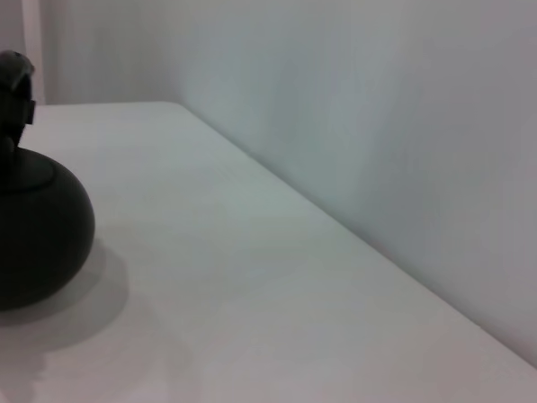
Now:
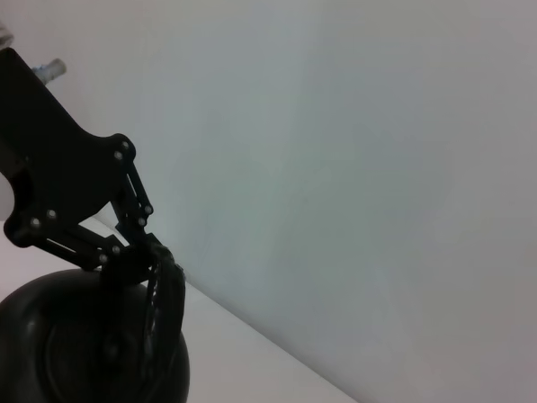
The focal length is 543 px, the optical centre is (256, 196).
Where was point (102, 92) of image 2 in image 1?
out of view
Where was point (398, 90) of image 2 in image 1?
out of view
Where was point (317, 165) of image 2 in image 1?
[441, 50]
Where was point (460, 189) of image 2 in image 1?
out of view
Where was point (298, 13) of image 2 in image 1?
out of view
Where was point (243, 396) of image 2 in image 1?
[339, 296]
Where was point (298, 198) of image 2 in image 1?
[413, 90]
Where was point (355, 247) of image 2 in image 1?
[479, 149]
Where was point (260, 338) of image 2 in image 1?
[354, 239]
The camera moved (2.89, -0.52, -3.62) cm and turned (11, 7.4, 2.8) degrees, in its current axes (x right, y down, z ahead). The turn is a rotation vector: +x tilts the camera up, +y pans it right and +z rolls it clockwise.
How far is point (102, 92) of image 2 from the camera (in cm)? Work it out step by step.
Match in image 1: out of view, so can't triangulate
Depth ≈ 77.1 cm
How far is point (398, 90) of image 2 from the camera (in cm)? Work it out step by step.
Match in image 1: out of view, so can't triangulate
Depth ≈ 42.7 cm
